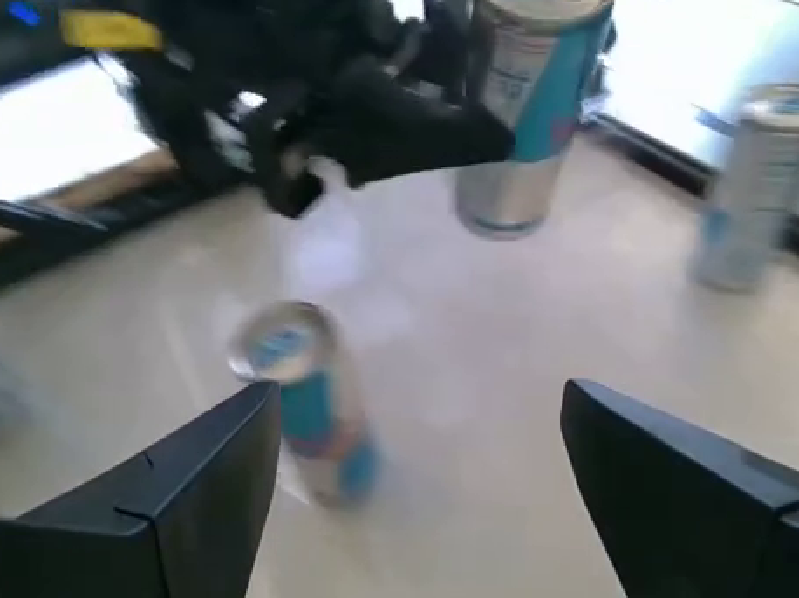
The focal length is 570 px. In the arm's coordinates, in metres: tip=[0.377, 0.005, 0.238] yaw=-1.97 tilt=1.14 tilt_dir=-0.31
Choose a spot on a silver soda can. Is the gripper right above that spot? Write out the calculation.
Silver soda can: at (792, 115)
Spot straight below the gripper: below the image
Error right in the image ≈ 0.218 m
Error up in the image ≈ 0.245 m
Image right, in the arm's axes = (cos(yaw), sin(yaw)) = (cos(-1.97), sin(-1.97)) = (-0.389, -0.921)
Image up, in the arm's axes = (-sin(yaw), cos(yaw)) = (0.921, -0.389)
Move = error right * image right + error up * image up = 0.218 * (-0.389, -0.921) + 0.245 * (0.921, -0.389) = (0.141, -0.296) m
Target = tip + move = (0.377, 0.005) + (0.141, -0.296) = (0.518, -0.291) m
Distance to move = sqrt(0.141^2 + (-0.296)^2) = 0.328 m
Lined up (within 0.02 m)? 0.328 >= 0.02, so no
